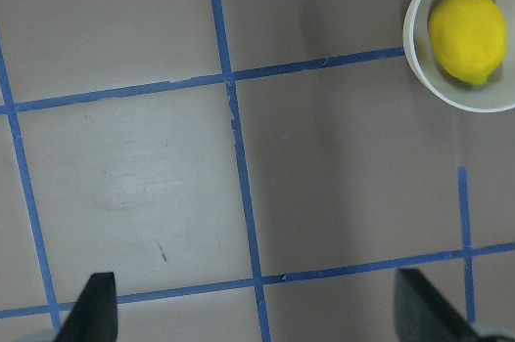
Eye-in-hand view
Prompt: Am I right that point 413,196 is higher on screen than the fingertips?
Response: Yes.

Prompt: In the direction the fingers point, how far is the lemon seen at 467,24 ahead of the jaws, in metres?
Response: I'd say 0.276 m.

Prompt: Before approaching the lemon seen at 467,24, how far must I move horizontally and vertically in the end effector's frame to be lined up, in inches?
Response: You'd move 8.5 in right and 4.4 in up.

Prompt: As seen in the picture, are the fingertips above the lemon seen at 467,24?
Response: No.

